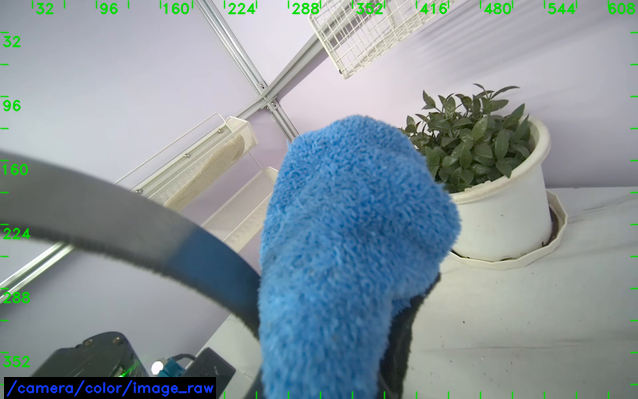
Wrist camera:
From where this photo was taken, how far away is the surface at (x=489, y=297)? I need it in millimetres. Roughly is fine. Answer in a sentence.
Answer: I'd say 293mm.
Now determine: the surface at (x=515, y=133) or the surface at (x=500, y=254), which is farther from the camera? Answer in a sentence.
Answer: That would be the surface at (x=500, y=254).
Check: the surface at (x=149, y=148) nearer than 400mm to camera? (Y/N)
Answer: N
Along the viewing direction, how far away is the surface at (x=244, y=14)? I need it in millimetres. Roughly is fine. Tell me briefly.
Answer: 579mm or so.
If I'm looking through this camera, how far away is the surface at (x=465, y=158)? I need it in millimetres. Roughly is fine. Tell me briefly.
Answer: 260mm from the camera.
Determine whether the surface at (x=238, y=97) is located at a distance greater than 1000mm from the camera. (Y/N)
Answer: N
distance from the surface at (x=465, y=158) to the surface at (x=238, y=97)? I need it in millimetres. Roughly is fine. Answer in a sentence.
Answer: It comes to 652mm.
